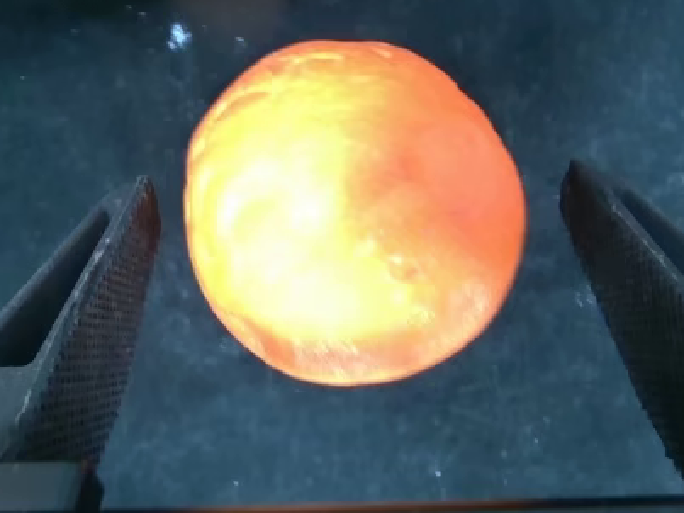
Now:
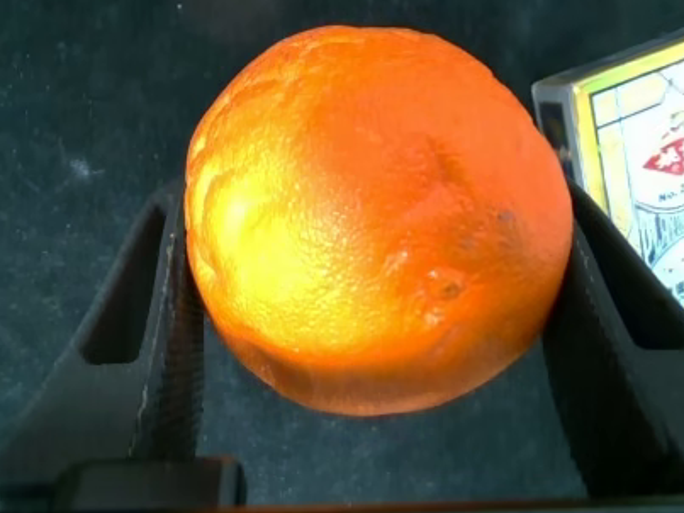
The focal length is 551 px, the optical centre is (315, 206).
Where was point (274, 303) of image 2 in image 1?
moved
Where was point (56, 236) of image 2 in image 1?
[682, 106]
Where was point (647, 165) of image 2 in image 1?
out of view
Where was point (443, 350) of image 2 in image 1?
moved
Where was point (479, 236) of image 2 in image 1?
moved
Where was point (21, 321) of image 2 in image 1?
[620, 161]
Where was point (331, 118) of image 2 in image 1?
moved
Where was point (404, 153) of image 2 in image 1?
moved
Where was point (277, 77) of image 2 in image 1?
moved
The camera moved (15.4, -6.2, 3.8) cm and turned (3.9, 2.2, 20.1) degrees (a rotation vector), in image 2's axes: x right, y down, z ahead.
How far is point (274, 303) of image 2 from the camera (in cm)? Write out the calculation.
In image 1: it moved, so can't triangulate
Estimated depth ≈ 8.1 cm
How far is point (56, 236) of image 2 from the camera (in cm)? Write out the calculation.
In image 1: (682, 106)
Lens distortion: small
Without the rotation = (682, 106) rotated by (-3.9, -2.2, -20.1) degrees = (599, 34)
Shift in x = 599 − 56 = 543 px
Pixels from centre = 599 − 315 = 284 px
Depth = (focal length × move right − pixels from centre × move ahead) / shift = (551 × 15.4 − 284 × 3.8) / 543 = (8485.4 − 1079.2) / 543 = 7406.2 / 543 = 13.6 cm
